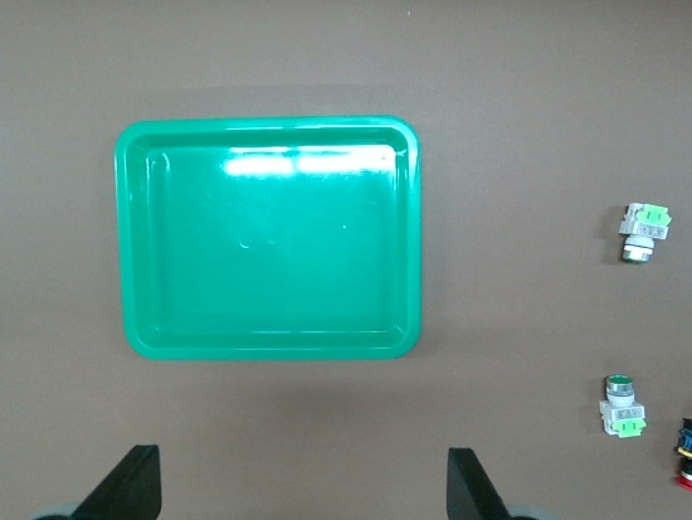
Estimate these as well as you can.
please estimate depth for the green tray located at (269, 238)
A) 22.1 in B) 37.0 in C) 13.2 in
A)
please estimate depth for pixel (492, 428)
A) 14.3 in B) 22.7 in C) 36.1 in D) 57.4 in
B)
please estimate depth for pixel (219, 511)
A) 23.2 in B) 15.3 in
A)
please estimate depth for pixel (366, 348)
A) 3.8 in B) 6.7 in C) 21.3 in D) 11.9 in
C)
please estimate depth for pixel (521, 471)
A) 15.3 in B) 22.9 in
B)
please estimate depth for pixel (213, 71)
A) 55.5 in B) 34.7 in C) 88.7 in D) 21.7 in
D)
